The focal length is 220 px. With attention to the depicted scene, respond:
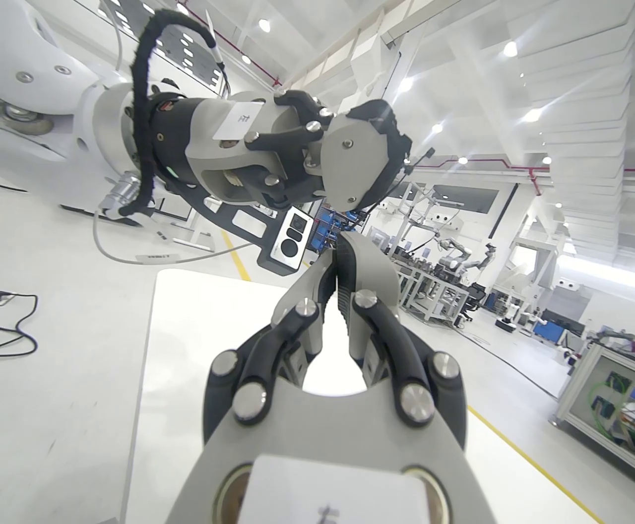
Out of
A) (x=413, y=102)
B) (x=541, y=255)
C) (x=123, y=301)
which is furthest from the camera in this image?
(x=541, y=255)

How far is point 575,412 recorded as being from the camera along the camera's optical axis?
214.3 cm

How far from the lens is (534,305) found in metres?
6.041

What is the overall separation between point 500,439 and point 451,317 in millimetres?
4375

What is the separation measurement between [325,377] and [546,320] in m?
8.072

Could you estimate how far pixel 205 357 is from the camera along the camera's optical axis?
1.052 ft

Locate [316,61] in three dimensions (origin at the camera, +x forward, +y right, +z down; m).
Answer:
(5.811, -0.519, -4.838)

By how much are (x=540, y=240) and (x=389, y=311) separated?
8.467m

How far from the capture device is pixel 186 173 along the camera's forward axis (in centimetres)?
14.8

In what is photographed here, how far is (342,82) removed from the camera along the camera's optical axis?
18.052 ft

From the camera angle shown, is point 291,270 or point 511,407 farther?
point 511,407

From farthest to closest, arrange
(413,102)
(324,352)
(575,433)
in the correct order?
1. (413,102)
2. (575,433)
3. (324,352)

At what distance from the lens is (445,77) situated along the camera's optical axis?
4442mm

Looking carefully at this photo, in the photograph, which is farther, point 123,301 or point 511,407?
point 511,407

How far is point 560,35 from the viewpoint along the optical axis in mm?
2868

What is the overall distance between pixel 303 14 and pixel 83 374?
7085 mm

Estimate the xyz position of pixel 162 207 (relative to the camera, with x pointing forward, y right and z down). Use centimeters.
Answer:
(319.5, -251.8, -55.1)

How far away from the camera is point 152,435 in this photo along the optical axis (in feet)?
0.686

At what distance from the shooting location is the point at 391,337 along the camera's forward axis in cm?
7.3

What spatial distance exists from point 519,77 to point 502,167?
9.002ft

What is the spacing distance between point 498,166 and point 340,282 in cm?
765.1

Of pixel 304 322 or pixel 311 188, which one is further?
pixel 311 188

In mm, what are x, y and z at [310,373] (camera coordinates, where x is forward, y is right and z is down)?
(388, -45, 226)
